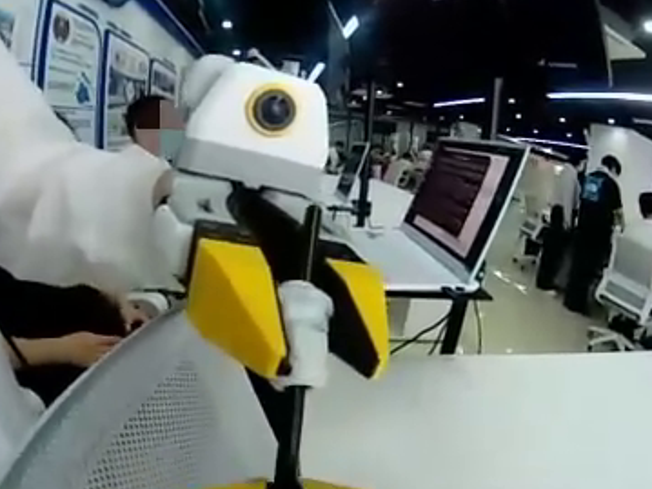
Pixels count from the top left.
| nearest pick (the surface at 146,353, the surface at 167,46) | the surface at 146,353 |
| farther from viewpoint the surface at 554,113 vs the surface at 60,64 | the surface at 554,113 |
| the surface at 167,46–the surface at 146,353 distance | 3.92 metres |
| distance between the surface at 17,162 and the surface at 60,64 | 1.94 metres |
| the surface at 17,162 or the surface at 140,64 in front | the surface at 17,162 |
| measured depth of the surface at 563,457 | 0.40 metres |
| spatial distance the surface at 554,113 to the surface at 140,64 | 5.54 metres |
